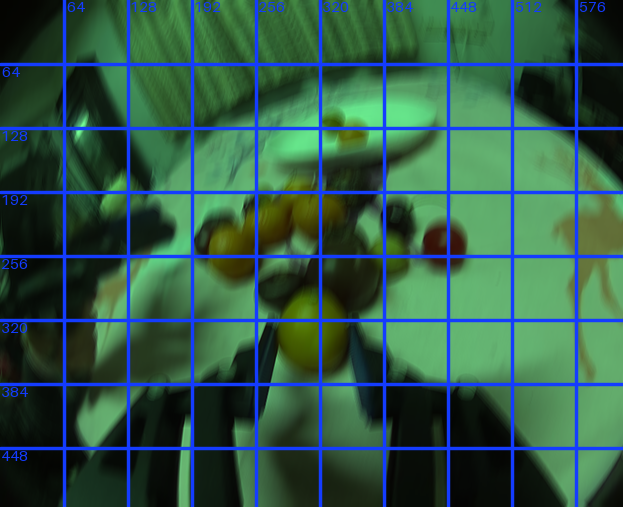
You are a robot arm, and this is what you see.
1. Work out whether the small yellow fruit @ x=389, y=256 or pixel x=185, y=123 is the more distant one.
pixel x=185, y=123
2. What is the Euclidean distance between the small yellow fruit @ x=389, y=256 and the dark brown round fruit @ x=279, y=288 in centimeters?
roughly 6.8 cm
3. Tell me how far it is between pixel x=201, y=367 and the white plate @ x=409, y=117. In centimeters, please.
roughly 41.0 cm
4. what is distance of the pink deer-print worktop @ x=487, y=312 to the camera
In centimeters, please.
roughly 10.8 cm
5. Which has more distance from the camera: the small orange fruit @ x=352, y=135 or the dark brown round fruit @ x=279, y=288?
the small orange fruit
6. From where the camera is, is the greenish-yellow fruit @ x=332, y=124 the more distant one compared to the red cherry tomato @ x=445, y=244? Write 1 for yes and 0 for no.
1
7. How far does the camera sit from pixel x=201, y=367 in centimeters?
roughly 14.9 cm
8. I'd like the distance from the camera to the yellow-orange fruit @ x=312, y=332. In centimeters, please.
roughly 10.4 cm
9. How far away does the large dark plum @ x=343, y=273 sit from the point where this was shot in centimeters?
roughly 12.1 cm
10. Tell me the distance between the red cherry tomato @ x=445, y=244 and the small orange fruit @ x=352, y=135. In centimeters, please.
roughly 18.9 cm
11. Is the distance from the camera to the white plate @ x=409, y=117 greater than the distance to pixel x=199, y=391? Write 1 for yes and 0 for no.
1
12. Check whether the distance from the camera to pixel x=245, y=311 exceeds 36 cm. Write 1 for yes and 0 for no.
0
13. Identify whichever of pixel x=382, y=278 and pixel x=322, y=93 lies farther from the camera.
pixel x=322, y=93
